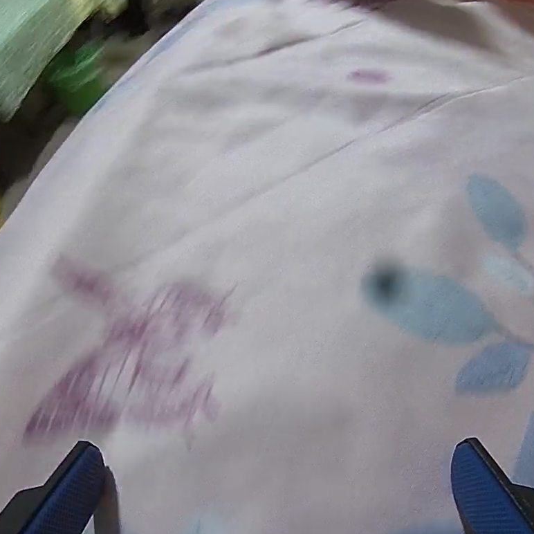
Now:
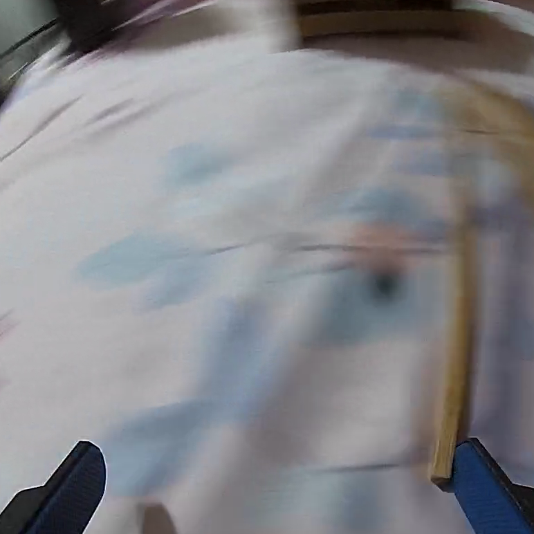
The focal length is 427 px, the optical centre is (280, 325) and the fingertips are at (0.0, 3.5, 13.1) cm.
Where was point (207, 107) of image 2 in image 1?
[497, 140]
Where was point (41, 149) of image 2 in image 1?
[276, 79]
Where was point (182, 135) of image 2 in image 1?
[476, 163]
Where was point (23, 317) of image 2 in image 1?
[248, 310]
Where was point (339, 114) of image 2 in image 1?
out of view
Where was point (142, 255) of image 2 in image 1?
[451, 308]
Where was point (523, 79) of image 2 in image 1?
out of view
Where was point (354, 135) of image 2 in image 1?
out of view
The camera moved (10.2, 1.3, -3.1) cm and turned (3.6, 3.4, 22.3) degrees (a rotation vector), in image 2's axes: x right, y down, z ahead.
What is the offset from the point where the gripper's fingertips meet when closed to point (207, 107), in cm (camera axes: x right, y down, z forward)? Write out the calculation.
Match in image 1: (497, 140)
Lens distortion: too large to triangulate
Depth by eye ≈ 22.9 cm
Right of the camera ≈ -4.3 cm
Down from the camera ≈ -13.0 cm
Offset = (right, down, depth) − fingertips = (-4.3, -13.0, 22.9) − (0.0, 3.5, 13.1) = (-4.3, -16.5, 9.8) cm
Is that point where the fingertips would close? no
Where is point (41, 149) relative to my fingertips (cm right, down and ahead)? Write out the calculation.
Match in image 1: (276, 79)
Lens distortion: too large to triangulate
Depth by eye ≈ 24.1 cm
Right of the camera ≈ -16.3 cm
Down from the camera ≈ -12.0 cm
Offset = (right, down, depth) − fingertips = (-16.3, -12.0, 24.1) − (0.0, 3.5, 13.1) = (-16.3, -15.5, 11.0) cm
Is that point where the fingertips would close? no
